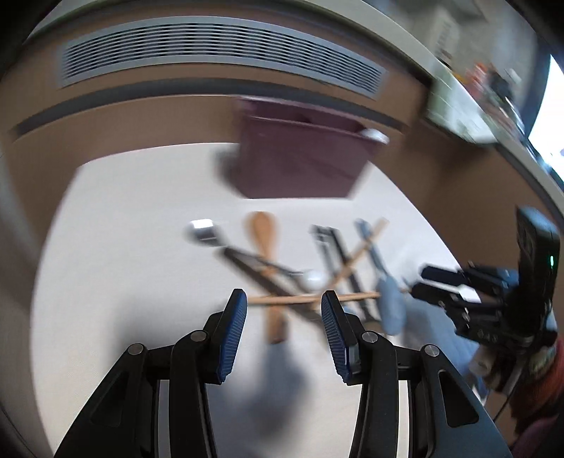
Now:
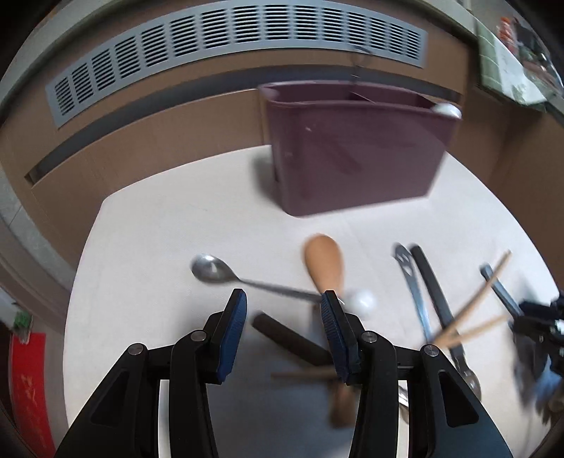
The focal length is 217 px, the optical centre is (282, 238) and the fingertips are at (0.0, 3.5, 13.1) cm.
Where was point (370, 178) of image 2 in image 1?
[304, 178]
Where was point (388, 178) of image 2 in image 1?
[317, 179]
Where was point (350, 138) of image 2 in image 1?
[300, 149]
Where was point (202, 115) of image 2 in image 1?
[183, 109]
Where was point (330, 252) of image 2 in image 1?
[268, 225]
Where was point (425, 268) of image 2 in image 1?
[341, 244]
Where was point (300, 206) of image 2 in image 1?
[253, 191]
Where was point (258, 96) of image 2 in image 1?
[232, 104]
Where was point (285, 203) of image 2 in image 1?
[242, 188]
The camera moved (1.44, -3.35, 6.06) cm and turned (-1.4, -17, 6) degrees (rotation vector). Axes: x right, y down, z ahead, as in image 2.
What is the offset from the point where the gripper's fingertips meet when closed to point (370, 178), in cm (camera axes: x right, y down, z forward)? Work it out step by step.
Match in image 1: (304, 178)
Lens distortion: too large to triangulate
Depth by eye ~ 17.5 cm
Right of the camera ~ 7.7 cm
Down from the camera ~ -5.2 cm
Offset = (right, down, depth) - fingertips = (7.7, -5.2, 17.5) - (0.0, 3.5, 13.1) = (7.7, -8.7, 4.4) cm
Between the fingers? no
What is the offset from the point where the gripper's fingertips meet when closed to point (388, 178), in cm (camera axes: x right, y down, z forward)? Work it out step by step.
Match in image 1: (317, 179)
Lens distortion: too large to triangulate
Depth by eye ~ 17.8 cm
Right of the camera ~ 9.7 cm
Down from the camera ~ -5.5 cm
Offset = (right, down, depth) - fingertips = (9.7, -5.5, 17.8) - (0.0, 3.5, 13.1) = (9.7, -9.0, 4.7) cm
Between the fingers? no
